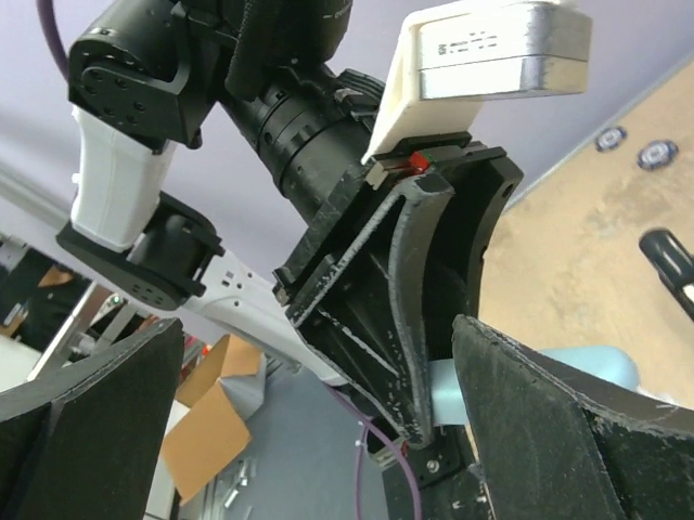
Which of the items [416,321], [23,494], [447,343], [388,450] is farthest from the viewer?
[388,450]

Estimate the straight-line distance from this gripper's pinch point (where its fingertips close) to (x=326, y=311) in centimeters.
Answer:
6.4

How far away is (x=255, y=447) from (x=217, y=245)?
1.764 ft

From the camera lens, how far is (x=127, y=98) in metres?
0.230

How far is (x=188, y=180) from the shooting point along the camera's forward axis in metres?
0.726

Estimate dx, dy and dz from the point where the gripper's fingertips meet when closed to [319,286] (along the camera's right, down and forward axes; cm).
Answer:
(-0.1, -1.7, 5.6)

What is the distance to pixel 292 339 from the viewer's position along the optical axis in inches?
19.81

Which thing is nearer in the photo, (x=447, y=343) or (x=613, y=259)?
(x=447, y=343)

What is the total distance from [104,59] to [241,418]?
808 mm

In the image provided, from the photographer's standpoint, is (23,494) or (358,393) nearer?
(23,494)

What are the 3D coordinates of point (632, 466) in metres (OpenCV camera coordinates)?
(0.039, 0.028, 0.065)

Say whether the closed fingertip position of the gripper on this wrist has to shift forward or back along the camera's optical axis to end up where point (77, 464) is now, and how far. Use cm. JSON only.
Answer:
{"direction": "back", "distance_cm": 6.7}

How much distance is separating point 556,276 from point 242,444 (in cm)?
59.3

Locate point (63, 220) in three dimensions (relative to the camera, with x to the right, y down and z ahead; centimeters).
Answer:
(-44.1, -6.2, 70.4)

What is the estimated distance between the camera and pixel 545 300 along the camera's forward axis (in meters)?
0.577

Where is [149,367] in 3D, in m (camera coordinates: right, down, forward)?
(-0.049, 0.027, 0.114)

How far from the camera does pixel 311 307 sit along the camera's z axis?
210 mm

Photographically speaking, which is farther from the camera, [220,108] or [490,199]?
[220,108]

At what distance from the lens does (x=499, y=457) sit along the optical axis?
0.112 m

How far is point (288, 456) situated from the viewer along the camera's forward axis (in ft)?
2.526

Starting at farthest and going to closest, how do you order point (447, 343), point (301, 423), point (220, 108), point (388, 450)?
point (301, 423)
point (220, 108)
point (388, 450)
point (447, 343)

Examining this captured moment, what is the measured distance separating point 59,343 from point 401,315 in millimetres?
1181

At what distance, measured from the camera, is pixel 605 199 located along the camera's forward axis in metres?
0.596

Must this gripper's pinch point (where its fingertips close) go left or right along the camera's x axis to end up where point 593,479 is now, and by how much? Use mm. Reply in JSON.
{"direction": "right", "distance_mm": 49}

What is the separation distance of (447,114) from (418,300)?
2.83 inches

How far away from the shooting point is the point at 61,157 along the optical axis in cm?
68.0

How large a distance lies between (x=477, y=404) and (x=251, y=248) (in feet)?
2.325
